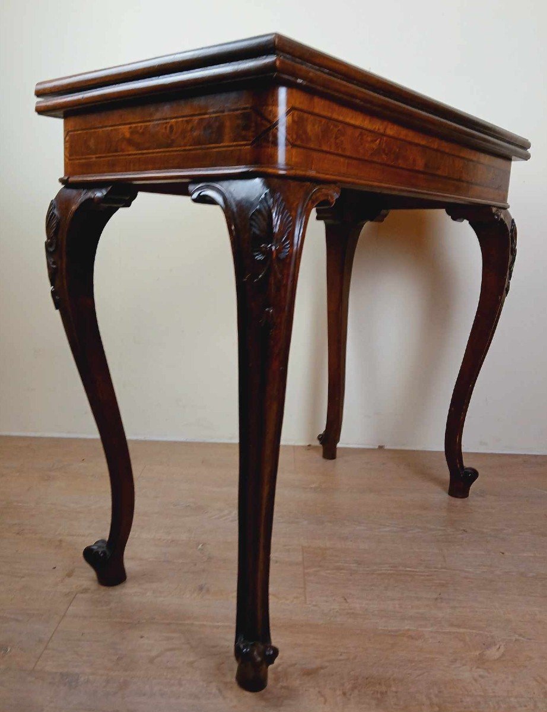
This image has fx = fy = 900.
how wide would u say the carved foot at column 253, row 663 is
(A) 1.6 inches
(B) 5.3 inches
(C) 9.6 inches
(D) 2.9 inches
(A) 1.6 inches
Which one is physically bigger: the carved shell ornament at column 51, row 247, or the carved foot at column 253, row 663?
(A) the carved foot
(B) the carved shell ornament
(B) the carved shell ornament
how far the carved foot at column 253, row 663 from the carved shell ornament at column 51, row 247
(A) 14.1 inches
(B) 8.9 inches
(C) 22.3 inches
(C) 22.3 inches
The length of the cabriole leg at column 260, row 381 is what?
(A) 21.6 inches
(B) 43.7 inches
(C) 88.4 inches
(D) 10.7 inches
(A) 21.6 inches
